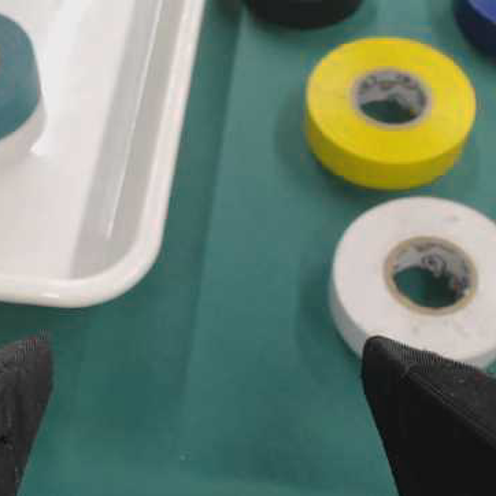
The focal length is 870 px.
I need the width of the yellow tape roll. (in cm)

7.4 cm

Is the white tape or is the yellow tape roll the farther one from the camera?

the yellow tape roll

